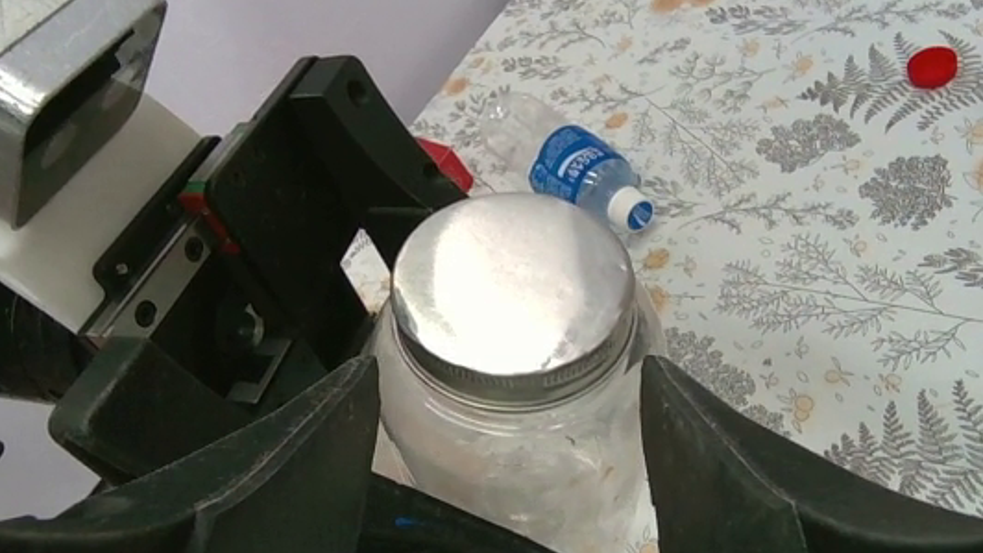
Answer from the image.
Q1. Suppose the red cap at (934, 65) and the silver cap at (510, 293) swapped spots. In the image, which side of the red cap at (934, 65) would the silver cap at (510, 293) then be on: left or right?
A1. right

Q2. If the silver cap at (510, 293) stays put and the red cap at (934, 65) is nudged so they separate, which way is the red cap at (934, 65) nudged, right or left, as the camera sees it?
A2. right

